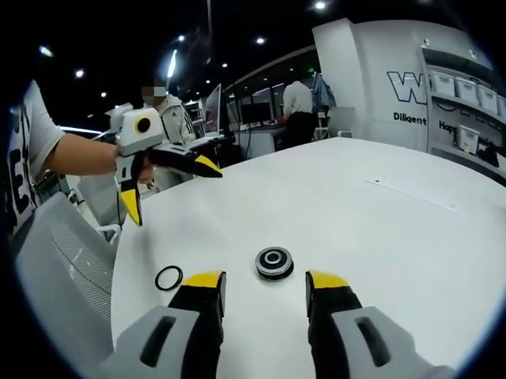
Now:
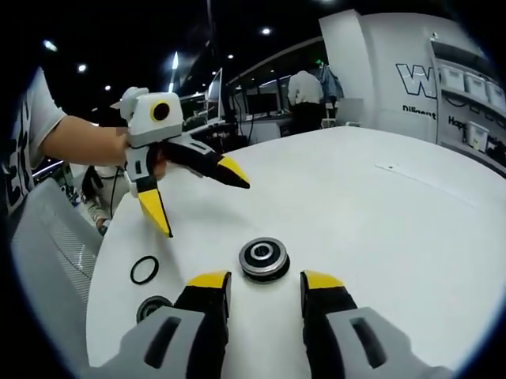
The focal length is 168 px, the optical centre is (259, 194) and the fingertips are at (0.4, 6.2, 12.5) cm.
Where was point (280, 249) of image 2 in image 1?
[286, 256]
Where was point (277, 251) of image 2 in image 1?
[285, 257]
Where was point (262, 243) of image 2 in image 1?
[273, 251]
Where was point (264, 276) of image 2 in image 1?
[274, 276]
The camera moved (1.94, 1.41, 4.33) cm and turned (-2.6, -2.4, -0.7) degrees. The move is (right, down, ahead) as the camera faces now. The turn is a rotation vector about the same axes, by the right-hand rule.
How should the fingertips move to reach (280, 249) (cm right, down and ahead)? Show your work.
Same point in image 1: (286, 256)
Lens distortion: too large to triangulate
Estimated depth ~ 13.6 cm
Right of the camera ~ 1.7 cm
Down from the camera ~ 4.7 cm
From the fingertips = (right, down, depth) - fingertips = (1.7, 4.7, 13.6) - (0.4, 6.2, 12.5) = (1.3, -1.5, 1.1) cm
Between the fingers? maybe
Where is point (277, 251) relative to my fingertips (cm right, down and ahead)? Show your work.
Same point in image 1: (285, 257)
Lens distortion: too large to triangulate
Estimated depth ~ 13.6 cm
Right of the camera ~ 1.5 cm
Down from the camera ~ 4.8 cm
From the fingertips = (right, down, depth) - fingertips = (1.5, 4.8, 13.6) - (0.4, 6.2, 12.5) = (1.1, -1.4, 1.1) cm
Between the fingers? maybe
